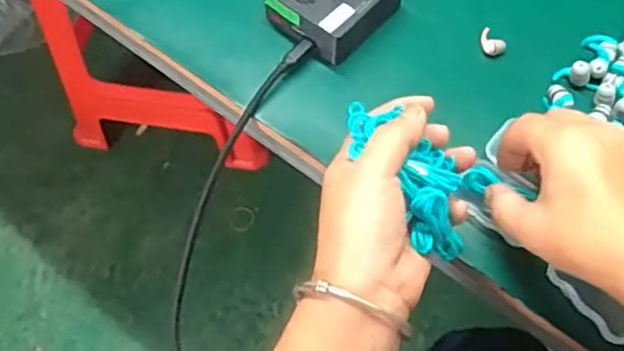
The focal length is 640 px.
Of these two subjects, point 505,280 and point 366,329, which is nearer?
point 366,329

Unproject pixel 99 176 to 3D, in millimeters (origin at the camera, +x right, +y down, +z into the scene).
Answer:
(-405, -1, 1231)

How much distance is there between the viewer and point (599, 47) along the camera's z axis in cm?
43.9

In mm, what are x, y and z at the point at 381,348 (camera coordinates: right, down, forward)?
(34, 83, 317)

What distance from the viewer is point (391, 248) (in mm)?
315

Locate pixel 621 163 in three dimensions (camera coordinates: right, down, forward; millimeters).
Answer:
(149, -6, 307)

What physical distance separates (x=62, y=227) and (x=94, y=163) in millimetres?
136

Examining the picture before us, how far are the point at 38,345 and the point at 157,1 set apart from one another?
2.700ft

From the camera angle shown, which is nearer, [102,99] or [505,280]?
[505,280]

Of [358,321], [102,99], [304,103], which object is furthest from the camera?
[102,99]

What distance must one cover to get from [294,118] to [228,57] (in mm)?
69

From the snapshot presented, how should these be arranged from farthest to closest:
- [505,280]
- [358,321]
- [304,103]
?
[304,103], [505,280], [358,321]

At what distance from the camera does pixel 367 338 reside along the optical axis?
0.312 metres

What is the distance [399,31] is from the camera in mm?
465

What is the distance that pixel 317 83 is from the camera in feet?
1.456

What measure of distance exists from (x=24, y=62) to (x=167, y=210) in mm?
452

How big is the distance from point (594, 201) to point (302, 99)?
20.6 cm

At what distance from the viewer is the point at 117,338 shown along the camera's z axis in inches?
43.59

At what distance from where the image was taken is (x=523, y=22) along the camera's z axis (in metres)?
0.462

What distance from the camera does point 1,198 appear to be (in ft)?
3.998

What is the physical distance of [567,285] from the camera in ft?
1.204

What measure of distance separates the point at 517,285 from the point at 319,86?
18.2 cm
